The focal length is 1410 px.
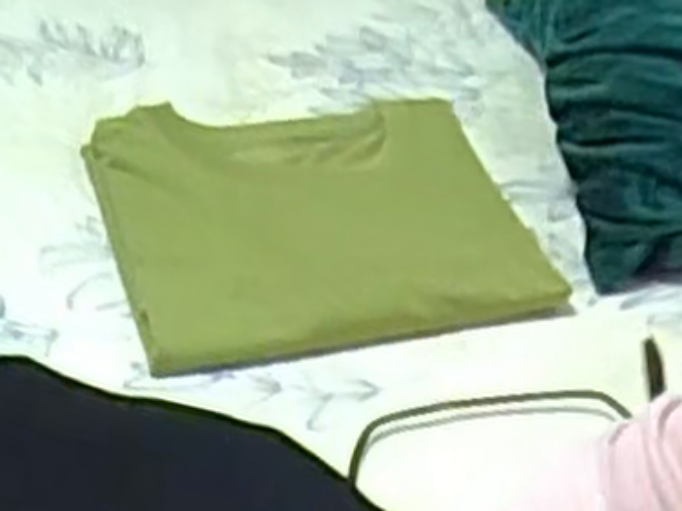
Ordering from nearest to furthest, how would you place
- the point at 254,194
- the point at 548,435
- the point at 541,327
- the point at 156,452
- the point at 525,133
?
the point at 156,452 → the point at 548,435 → the point at 541,327 → the point at 254,194 → the point at 525,133

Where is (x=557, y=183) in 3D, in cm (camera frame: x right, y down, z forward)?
(16.1, -5.3, 104.1)

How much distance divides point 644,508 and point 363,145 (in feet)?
2.252

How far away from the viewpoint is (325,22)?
1.272 meters

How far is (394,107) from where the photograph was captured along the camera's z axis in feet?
3.614

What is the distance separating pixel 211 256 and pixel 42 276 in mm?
107

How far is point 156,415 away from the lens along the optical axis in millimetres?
659

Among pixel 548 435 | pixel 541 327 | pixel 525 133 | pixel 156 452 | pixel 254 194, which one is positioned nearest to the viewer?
pixel 156 452

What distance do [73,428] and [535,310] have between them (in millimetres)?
354

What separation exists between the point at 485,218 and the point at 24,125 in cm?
35.2

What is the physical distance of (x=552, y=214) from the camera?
1.020 m

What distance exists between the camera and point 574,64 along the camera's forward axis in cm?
105.6

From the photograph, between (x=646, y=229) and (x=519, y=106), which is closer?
(x=646, y=229)

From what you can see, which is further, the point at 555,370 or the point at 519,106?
the point at 519,106

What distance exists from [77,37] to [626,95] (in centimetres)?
48.3

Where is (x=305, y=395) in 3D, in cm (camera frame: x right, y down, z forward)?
(-2.1, 8.3, 83.8)

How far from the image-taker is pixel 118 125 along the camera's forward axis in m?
1.044

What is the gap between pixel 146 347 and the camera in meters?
0.871

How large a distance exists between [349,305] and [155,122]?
267 mm

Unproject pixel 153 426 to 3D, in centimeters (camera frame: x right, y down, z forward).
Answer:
(-8.5, 7.8, 64.9)

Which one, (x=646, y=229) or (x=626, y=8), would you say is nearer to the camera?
(x=646, y=229)

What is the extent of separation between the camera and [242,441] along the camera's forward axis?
62.0cm

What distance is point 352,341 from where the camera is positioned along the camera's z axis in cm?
87.2
